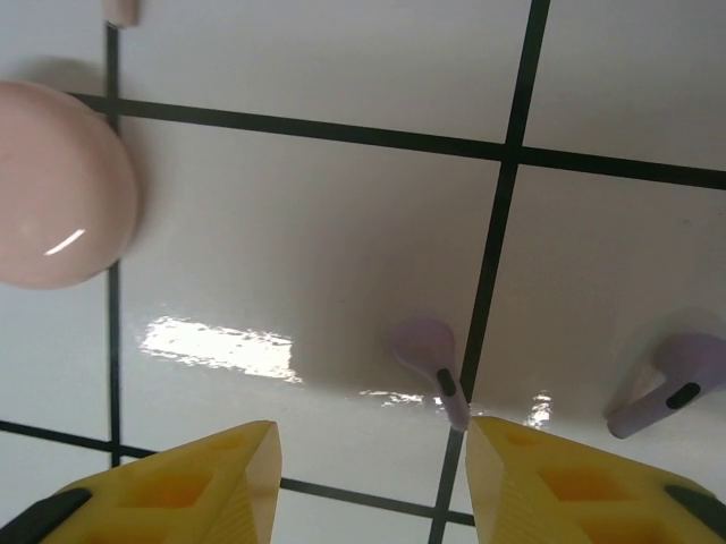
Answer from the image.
Question: Starting your eye at the lilac earbud @ <692, 359> in the image and moving it to the tile @ <422, 67>, does your gaze move right or left?
(a) left
(b) right
Answer: (a)

Question: Which side of the gripper, right or left, faces toward the lilac earbud @ <692, 359> in the camera image?
(a) left
(b) right
Answer: (b)

